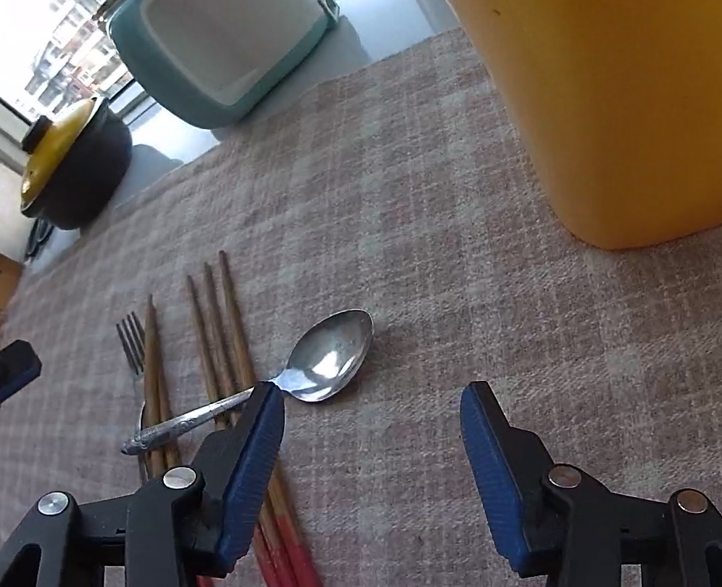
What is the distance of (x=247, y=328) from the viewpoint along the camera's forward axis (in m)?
0.22

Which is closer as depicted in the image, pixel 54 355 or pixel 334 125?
pixel 334 125

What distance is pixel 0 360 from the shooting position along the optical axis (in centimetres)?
18.9

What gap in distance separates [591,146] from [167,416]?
0.23 metres

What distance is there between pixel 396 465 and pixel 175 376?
0.15 metres

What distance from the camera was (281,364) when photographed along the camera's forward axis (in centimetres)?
20.0

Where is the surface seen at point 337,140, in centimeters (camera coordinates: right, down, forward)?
(-1.4, -8.9, 24.9)

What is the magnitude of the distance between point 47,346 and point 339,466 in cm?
36.8

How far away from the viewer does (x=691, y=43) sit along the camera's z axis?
0.191 feet

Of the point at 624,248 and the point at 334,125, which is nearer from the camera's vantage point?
the point at 624,248

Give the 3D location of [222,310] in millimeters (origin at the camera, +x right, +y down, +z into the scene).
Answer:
(-77, 10, 239)

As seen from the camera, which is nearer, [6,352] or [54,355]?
[6,352]

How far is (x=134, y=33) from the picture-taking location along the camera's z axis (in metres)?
0.23

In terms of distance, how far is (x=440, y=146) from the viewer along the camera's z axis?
207 mm

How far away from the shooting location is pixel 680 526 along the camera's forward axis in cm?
5.7

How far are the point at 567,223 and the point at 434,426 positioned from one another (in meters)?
0.09

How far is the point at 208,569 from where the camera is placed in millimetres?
65

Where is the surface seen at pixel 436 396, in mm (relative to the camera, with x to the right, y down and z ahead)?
(27, 37, 157)

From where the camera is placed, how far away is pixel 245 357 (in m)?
0.21

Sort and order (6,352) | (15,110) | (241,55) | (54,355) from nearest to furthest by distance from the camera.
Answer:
(6,352) → (241,55) → (54,355) → (15,110)

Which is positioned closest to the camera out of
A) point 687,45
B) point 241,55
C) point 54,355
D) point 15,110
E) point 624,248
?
point 687,45

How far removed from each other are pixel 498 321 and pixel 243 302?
5.33 inches

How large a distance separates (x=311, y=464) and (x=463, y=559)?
72 mm
